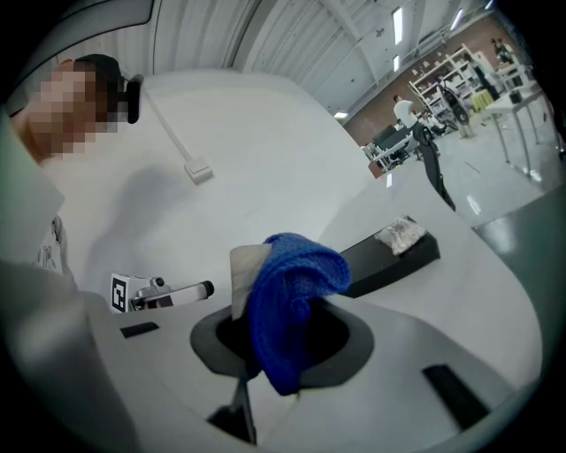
Prompt: What's the range from the camera to the spot at pixel [178, 143]?
Response: 45.7 cm

Prompt: What's the range from the camera to the spot at pixel [328, 107]?
Response: 308.3 cm

Prompt: What's the range from the camera to the spot at pixel [380, 288]?
Response: 21.9 cm

Prompt: What's the range from the camera to the spot at pixel [202, 196]?
Response: 46.1 cm

Prompt: What's the range from the camera to the spot at pixel [269, 194]?
Response: 61.3 cm

Prompt: What's the range from the camera to the spot at pixel [348, 197]?
Response: 94.5 cm

Prompt: Depth to the spot at pixel [394, 276], please.
Response: 20.1 cm

Prompt: What is the Euclidean distance between the spot at pixel [380, 288] and the spot at pixel [202, 196]?
Response: 60.9 cm

